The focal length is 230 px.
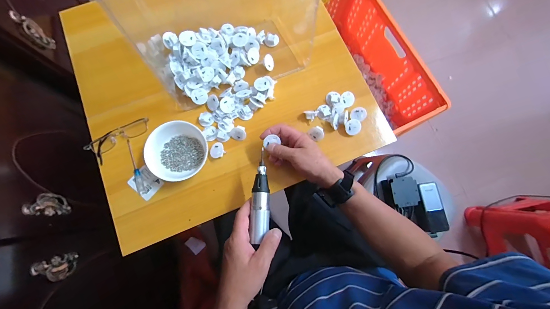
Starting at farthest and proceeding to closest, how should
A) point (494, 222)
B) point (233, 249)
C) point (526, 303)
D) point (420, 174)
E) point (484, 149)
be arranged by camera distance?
1. point (484, 149)
2. point (494, 222)
3. point (420, 174)
4. point (233, 249)
5. point (526, 303)

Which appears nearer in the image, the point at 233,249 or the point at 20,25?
the point at 233,249

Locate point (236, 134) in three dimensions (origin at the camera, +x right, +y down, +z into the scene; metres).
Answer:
(-0.080, -0.041, 0.482)

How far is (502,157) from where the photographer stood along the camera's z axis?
1.313 m

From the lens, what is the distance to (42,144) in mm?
451

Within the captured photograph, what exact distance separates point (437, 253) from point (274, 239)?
25.9 cm

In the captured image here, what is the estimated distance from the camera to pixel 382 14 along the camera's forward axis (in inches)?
32.91

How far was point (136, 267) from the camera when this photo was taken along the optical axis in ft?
1.860

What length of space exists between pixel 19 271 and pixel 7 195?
11.7 cm

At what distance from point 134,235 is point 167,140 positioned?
0.619 ft

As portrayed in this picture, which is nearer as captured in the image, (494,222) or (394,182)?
(394,182)

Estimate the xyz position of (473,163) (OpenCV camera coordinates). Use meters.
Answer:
(1.221, 0.052, 1.438)

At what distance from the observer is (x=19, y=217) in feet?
1.219

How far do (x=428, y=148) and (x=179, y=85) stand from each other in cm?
171.7

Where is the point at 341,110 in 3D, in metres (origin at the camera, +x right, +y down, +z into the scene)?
(0.141, -0.092, 0.493)

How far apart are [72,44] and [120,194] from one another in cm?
37.7

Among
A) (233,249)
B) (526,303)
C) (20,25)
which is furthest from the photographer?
(20,25)

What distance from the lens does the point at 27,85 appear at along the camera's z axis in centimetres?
45.2

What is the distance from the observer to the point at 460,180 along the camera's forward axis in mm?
1558

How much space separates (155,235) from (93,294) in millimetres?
160

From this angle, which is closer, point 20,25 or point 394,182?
point 20,25

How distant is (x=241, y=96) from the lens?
49.1 cm

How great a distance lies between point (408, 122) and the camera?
37.10 inches
